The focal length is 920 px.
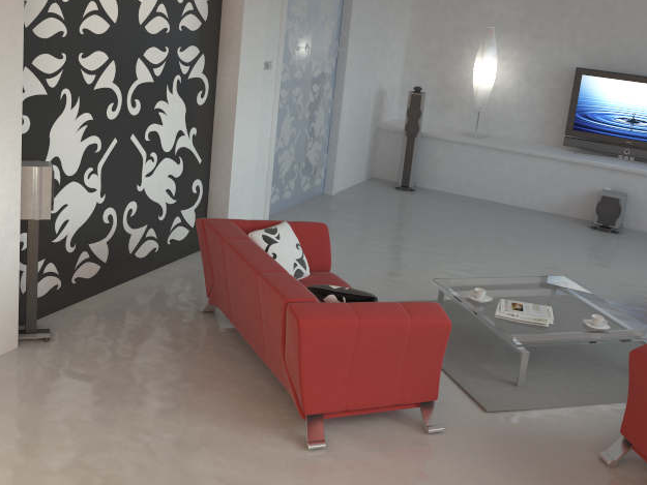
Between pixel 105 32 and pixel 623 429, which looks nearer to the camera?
pixel 623 429

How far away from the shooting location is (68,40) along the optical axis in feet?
18.5

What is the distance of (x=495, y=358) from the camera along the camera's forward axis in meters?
6.12

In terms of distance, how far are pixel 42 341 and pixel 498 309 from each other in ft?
9.59

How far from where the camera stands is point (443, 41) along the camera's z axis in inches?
426

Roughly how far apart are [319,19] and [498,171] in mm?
2781

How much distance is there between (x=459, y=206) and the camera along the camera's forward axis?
32.8ft

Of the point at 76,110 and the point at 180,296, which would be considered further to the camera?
the point at 180,296

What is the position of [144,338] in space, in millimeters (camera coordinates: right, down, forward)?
(-1142, 612, 5858)

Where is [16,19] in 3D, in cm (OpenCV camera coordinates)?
(-168, -122, 492)

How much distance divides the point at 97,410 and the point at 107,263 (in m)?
1.79

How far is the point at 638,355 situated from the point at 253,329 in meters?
2.11

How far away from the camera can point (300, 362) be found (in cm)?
469

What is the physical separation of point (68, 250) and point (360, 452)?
2510mm

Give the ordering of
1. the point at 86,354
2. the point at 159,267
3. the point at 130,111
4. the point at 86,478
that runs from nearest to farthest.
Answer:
the point at 86,478 → the point at 86,354 → the point at 130,111 → the point at 159,267

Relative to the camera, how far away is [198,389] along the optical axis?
528 cm

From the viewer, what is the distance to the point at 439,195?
409 inches

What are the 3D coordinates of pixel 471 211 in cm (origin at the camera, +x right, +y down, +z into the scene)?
(158, -33, 985)

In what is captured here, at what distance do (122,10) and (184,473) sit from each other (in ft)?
10.4

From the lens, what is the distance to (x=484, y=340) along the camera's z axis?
6397 mm

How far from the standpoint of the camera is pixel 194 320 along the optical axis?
245 inches

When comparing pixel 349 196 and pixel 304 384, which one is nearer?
pixel 304 384

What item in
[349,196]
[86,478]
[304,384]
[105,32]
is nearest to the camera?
[86,478]
